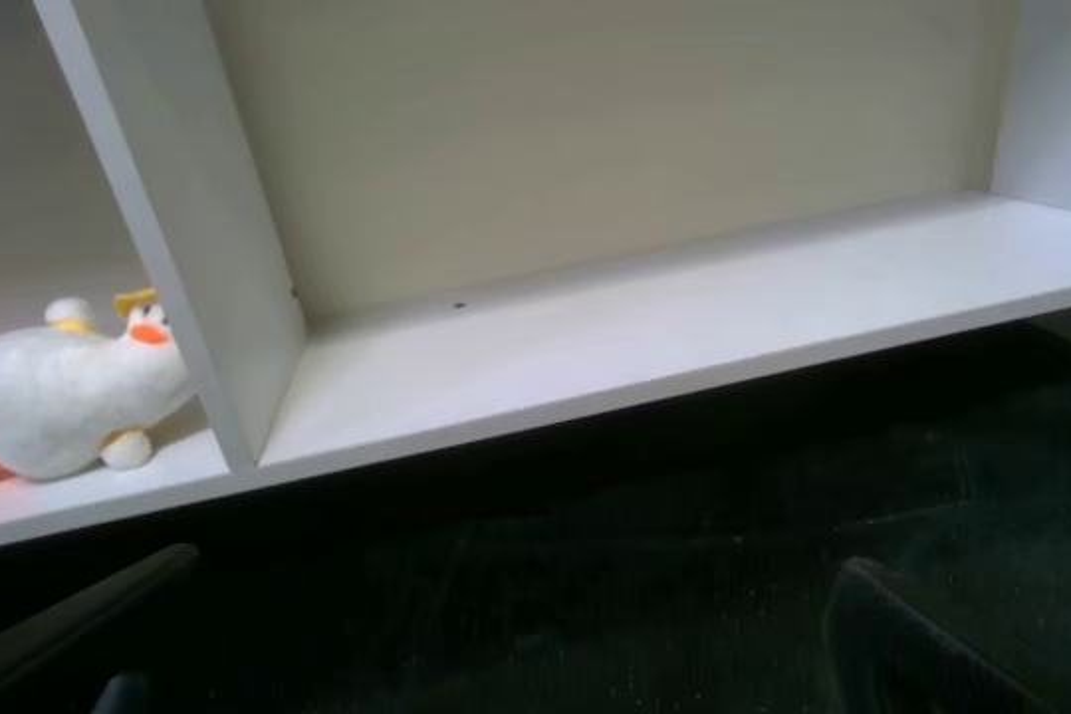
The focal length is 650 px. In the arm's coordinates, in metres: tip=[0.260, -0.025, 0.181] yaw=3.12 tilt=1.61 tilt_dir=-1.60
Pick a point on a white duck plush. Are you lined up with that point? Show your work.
White duck plush: at (68, 389)
Going straight down, the gripper lands: below the picture
Offset right in the picture ≈ -0.230 m
Offset up in the picture ≈ 0.192 m
Picture right, in the arm's axes = (cos(yaw), sin(yaw)) = (cos(3.12), sin(3.12)) = (-1.000, 0.022)
Picture up, in the arm's axes = (-sin(yaw), cos(yaw)) = (-0.022, -1.000)
Move = offset right × picture right + offset up × picture up = -0.230 × (-1.000, 0.022) + 0.192 × (-0.022, -1.000) = (0.226, -0.197) m
Goal = tip + move = (0.260, -0.025) + (0.226, -0.197) = (0.486, -0.222) m
Length of the move = √(0.226² + (-0.197)²) = 0.300 m
Lined up (within 0.02 m)? 0.300 ≥ 0.02, so no
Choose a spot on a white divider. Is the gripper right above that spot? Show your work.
White divider: at (133, 46)
Going straight down, the gripper lands: below the picture
Offset right in the picture ≈ -0.150 m
Offset up in the picture ≈ 0.223 m
Picture right, in the arm's axes = (cos(yaw), sin(yaw)) = (cos(3.12), sin(3.12)) = (-1.000, 0.022)
Picture up, in the arm's axes = (-sin(yaw), cos(yaw)) = (-0.022, -1.000)
Move = offset right × picture right + offset up × picture up = -0.150 × (-1.000, 0.022) + 0.223 × (-0.022, -1.000) = (0.145, -0.226) m
Goal = tip + move = (0.260, -0.025) + (0.145, -0.226) = (0.405, -0.251) m
Length of the move = √(0.145² + (-0.226)²) = 0.269 m
Lined up (within 0.02 m)? 0.269 ≥ 0.02, so no
